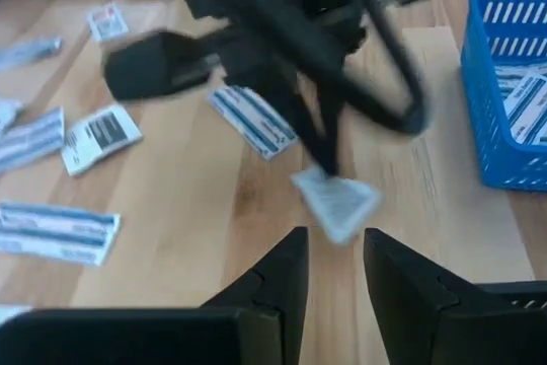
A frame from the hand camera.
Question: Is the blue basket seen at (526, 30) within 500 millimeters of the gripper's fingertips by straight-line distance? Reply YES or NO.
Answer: YES.

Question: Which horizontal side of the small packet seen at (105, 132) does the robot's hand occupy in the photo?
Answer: Right.

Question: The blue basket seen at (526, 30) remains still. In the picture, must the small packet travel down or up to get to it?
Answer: Up.

